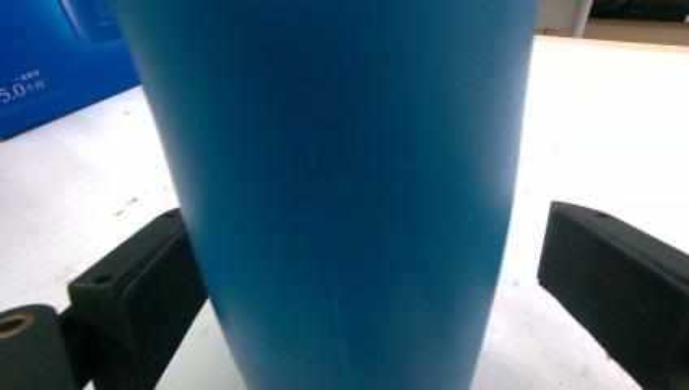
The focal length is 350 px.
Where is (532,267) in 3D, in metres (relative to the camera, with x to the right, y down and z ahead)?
(0.076, 0.029, 0.142)

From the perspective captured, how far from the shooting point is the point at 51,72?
295 mm

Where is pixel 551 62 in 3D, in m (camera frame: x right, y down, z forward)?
(0.171, -0.109, 0.289)

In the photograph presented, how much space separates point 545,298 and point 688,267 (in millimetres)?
76

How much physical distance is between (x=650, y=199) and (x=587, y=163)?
34 millimetres

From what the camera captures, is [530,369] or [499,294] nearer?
[530,369]

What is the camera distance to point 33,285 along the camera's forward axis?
0.530 feet

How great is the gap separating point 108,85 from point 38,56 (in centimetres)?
5.4

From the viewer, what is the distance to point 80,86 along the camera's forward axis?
1.035 feet

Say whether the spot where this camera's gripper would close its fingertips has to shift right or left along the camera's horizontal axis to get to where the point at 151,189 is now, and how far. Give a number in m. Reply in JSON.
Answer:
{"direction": "left", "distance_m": 0.125}

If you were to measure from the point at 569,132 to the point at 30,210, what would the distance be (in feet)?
1.063

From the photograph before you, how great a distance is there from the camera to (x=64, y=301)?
151mm

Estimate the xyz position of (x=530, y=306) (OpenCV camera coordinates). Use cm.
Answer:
(6.8, 4.1, 12.9)

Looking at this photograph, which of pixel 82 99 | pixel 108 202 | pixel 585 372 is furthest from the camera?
pixel 82 99

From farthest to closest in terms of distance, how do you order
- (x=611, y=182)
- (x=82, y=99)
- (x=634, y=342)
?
(x=82, y=99) → (x=611, y=182) → (x=634, y=342)

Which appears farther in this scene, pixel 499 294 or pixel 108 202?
pixel 108 202

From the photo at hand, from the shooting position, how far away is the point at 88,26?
0.305m

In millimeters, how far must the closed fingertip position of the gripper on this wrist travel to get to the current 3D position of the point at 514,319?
66

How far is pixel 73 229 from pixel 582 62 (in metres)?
0.374

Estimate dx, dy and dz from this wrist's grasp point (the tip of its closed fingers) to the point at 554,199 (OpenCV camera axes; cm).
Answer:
(9.3, -0.4, 5.7)

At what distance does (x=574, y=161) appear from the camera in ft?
0.617

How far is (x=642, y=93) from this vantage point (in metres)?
0.234

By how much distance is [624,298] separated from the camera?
2.65 inches

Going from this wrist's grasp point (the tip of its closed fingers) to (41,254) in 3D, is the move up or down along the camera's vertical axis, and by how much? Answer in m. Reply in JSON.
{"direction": "down", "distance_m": 0.024}

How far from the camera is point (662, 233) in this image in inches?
5.70

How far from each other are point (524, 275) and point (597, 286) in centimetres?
6.9

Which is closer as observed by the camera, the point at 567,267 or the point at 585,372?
the point at 567,267
